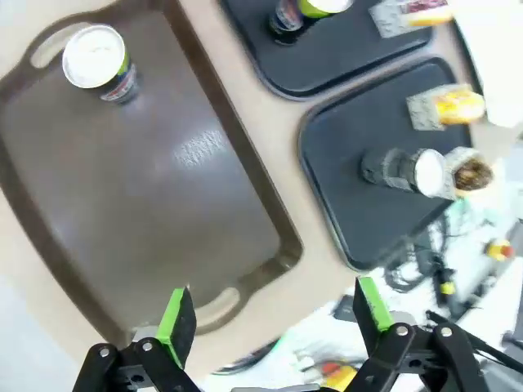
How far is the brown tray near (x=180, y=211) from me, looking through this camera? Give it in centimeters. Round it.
34 cm
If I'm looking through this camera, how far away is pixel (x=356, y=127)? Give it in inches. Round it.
15 in
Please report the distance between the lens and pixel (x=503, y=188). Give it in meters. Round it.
0.75 m
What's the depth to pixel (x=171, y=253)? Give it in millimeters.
348 mm
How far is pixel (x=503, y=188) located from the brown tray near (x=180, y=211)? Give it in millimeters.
990 mm
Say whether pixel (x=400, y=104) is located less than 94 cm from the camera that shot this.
yes
